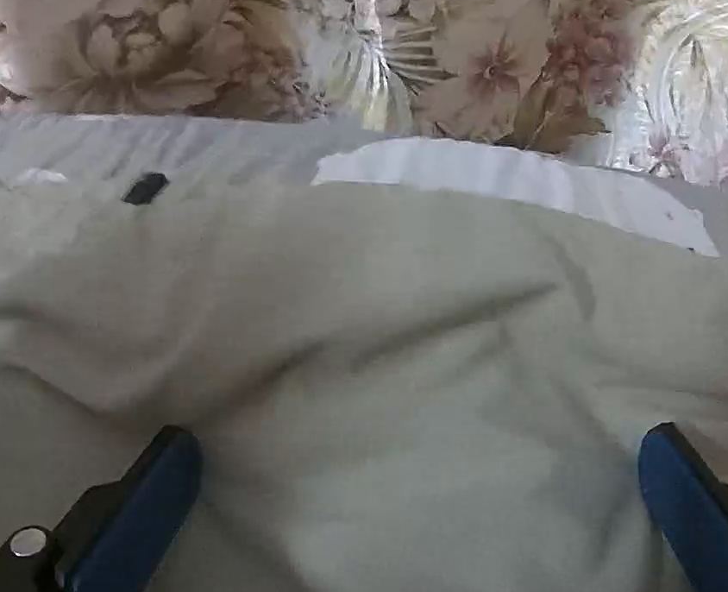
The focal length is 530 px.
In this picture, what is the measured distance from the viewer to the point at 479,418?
0.362 feet

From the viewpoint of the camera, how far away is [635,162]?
1.168 feet

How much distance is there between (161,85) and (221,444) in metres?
0.308

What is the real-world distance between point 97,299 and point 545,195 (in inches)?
6.77

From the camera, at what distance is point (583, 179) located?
0.711 feet

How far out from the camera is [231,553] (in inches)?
3.84

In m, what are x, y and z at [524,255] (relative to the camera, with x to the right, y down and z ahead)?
(0.040, -0.010, 0.127)

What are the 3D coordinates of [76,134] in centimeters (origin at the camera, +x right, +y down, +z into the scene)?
(-15.7, -8.5, 24.8)

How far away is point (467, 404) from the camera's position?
112mm

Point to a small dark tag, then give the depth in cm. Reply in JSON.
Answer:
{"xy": [145, 186], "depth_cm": 15.4}

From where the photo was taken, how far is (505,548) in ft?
0.308

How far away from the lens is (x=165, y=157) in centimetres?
23.0

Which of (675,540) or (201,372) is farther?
(201,372)

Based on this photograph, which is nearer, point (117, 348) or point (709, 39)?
point (117, 348)

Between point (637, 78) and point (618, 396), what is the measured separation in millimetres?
294

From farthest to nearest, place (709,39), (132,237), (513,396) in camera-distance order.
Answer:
1. (709,39)
2. (132,237)
3. (513,396)

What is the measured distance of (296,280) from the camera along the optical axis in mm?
126

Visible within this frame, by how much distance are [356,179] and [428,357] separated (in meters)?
0.118
